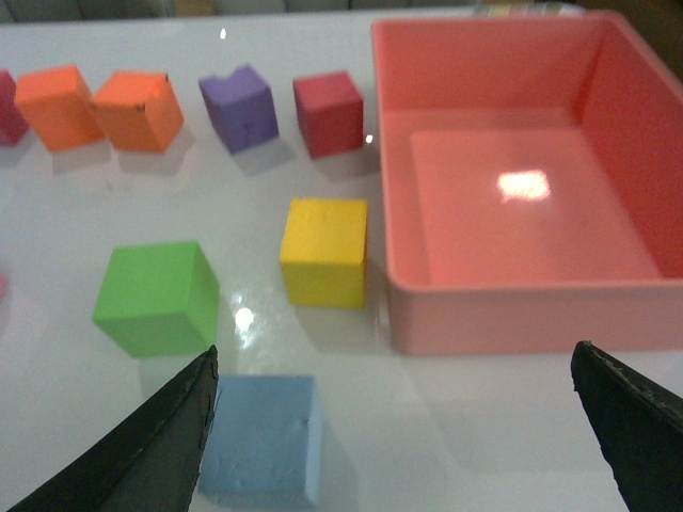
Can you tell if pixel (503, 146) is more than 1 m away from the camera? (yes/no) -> no
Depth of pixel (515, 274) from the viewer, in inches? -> 14.1 in
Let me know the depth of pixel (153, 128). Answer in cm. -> 44.5 cm
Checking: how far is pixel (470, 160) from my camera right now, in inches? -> 17.5 in
